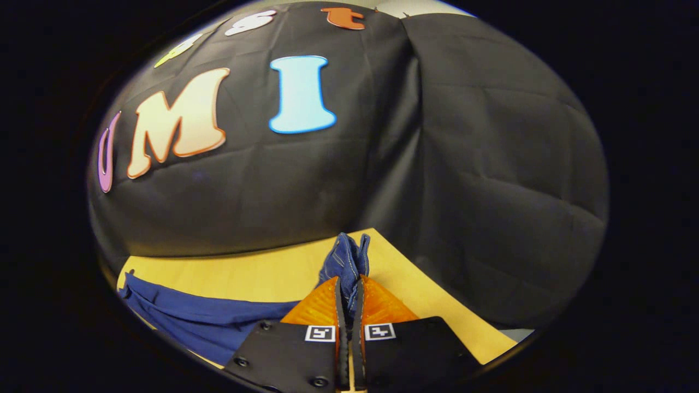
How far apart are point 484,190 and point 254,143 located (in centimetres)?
73.0

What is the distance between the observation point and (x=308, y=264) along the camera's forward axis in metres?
0.404

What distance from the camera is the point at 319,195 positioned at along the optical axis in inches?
21.67

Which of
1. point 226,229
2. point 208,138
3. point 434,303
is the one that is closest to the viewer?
point 434,303

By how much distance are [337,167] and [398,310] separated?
511 millimetres

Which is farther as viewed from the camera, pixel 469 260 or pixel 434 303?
pixel 469 260

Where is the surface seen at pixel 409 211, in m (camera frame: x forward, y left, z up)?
(0.751, -0.265, -0.055)

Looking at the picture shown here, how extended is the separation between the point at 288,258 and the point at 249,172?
0.946 ft

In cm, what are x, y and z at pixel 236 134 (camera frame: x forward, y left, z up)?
(37.0, 31.3, 20.8)

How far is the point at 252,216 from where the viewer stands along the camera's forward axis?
46.9cm

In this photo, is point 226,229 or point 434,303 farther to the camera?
point 226,229

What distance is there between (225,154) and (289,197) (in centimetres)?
24.6

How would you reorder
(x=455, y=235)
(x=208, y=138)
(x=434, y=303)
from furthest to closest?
(x=455, y=235) > (x=208, y=138) > (x=434, y=303)

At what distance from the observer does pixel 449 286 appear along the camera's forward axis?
607mm

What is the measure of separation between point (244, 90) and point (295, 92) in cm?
15.9

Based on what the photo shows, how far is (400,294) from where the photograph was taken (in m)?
0.297

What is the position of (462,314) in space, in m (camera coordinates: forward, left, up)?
(0.214, -0.221, -0.254)

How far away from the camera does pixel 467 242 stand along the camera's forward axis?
1.799 ft

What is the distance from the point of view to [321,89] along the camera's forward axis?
0.434m

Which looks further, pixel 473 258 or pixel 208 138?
pixel 473 258

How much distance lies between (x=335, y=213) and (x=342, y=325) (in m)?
0.542

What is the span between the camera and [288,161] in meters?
0.466

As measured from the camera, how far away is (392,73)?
47.8 centimetres
